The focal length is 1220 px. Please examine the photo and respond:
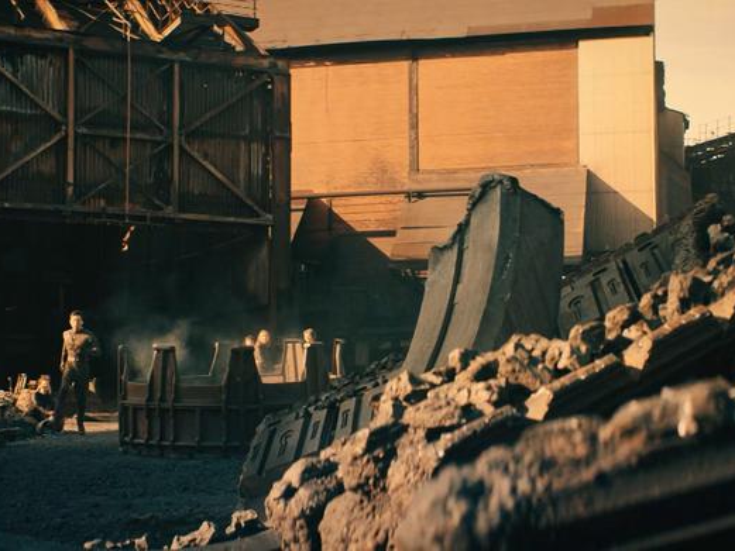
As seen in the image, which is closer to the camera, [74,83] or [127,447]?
[127,447]

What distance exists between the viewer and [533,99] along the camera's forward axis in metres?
30.6

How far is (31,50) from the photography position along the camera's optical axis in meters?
22.7

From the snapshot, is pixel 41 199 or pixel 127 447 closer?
pixel 127 447

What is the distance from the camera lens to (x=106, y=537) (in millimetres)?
8650

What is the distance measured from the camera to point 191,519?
30.6 ft

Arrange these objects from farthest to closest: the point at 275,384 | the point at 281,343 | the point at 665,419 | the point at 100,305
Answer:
the point at 100,305
the point at 281,343
the point at 275,384
the point at 665,419

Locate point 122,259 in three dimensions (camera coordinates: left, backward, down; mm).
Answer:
(5407, -27034, -342)

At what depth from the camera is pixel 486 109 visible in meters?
30.9

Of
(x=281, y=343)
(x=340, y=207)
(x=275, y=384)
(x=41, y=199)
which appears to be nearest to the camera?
(x=275, y=384)

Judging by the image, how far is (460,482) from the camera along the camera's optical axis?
13.6ft

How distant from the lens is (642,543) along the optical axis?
13.0 ft

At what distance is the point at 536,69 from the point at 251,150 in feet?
31.1

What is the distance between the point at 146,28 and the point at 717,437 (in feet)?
73.5

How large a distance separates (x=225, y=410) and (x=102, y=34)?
1490 centimetres

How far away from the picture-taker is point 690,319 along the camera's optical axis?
5.33m

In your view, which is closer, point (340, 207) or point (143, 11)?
point (143, 11)

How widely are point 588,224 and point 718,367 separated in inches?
959

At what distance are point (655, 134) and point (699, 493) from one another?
2658 centimetres

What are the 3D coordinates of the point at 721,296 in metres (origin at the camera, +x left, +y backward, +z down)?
(-1.72, -5.89, 0.10)

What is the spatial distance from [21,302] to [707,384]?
2368 cm

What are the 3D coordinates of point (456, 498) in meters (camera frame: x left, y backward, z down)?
(-0.30, -4.06, 0.74)

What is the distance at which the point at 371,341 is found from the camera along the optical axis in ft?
98.3
